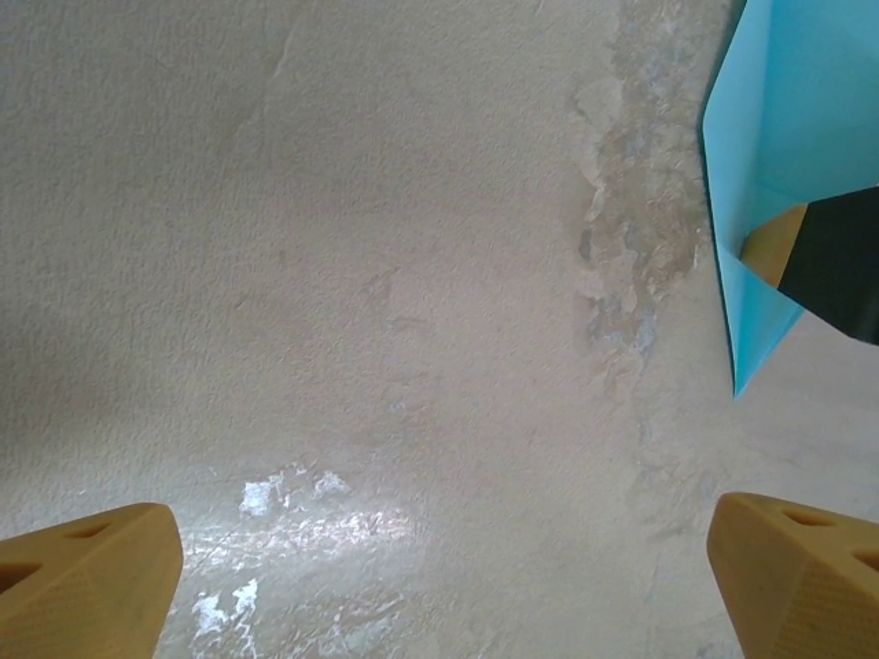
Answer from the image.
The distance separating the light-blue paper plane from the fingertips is 0.252 metres.
